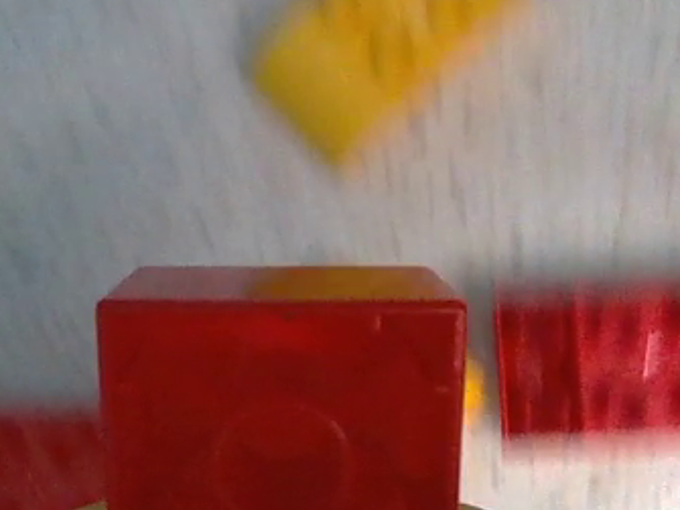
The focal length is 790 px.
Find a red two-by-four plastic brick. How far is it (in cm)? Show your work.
Position in the image: (634, 358)
Endpoints: (654, 286), (658, 429)
Span in the image = sqrt((658 - 654)^2 + (429 - 286)^2) = 143 px
Actual span: about 2.9 cm
Distance from the camera = focal length * actual span / span in the image = 790 * 2.9 / 143 = 16.0 cm
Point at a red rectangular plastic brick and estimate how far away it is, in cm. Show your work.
Position in the image: (283, 415)
Endpoints: (108, 508), (455, 508)
Span in the image = 455 - 108 = 347 px
Actual span: about 2.7 cm
Distance from the camera = focal length * actual span / span in the image = 790 * 2.7 / 347 = 6.1 cm
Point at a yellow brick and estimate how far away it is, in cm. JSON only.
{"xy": [350, 53], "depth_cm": 16.7}
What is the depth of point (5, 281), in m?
0.186
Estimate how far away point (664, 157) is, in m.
0.181
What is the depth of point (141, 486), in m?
0.062
